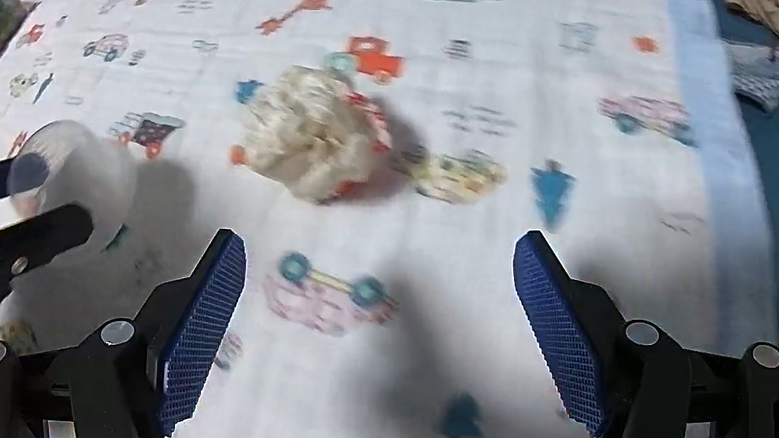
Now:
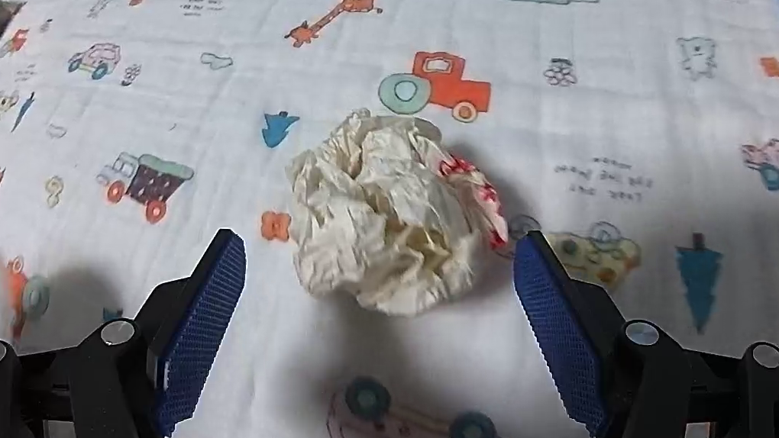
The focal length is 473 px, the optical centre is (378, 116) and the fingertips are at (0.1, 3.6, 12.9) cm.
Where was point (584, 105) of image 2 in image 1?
[472, 72]
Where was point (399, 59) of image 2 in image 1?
[339, 42]
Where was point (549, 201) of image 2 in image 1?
[435, 135]
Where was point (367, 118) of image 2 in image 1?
[302, 69]
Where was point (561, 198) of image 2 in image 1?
[444, 133]
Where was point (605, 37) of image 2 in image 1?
[500, 24]
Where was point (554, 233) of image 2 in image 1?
[436, 155]
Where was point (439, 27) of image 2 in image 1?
[372, 19]
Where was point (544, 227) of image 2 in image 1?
[429, 151]
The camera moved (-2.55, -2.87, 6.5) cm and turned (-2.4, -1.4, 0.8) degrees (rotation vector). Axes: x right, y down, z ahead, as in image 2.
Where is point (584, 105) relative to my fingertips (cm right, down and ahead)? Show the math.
Match in image 1: (472, 72)
Lens distortion: too large to triangulate
Depth by eye ~ 16.7 cm
Right of the camera ~ 7.8 cm
Down from the camera ~ -0.4 cm
From the fingertips = (right, down, depth) - fingertips = (7.8, -0.4, 16.7) - (0.1, 3.6, 12.9) = (7.7, -4.0, 3.8) cm
Is that point where the fingertips would close? no
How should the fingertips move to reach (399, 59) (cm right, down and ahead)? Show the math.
Match in image 1: (339, 42)
Lens distortion: small
With the camera's turn undone = (339, 42) rotated by (2.4, 1.4, -0.8) degrees = (349, 22)
Shift in x = 349 - 399 = -50 px
Pixels from centre = 349 - 378 = -29 px
Depth = (focal length * move right - pixels from centre * move ahead) / shift = (473 * (-2.55) - (-29) * 6.5) / (-50) = (-1206.15 - (-188.5)) / (-50) = -1017.65 / (-50) = 20.4 cm
Right of the camera = (x - centre x) * depth / focal length = (399 - 378) * 20.4 / 473 = 0.9 cm
Down from the camera = (y - centre y) * depth / focal length = (59 - 116) * 20.4 / 473 = -2.5 cm
From the fingertips = (right, down, depth) - fingertips = (0.9, -2.5, 20.4) - (0.1, 3.6, 12.9) = (0.8, -6.1, 7.5) cm
Is that point where the fingertips would close? no
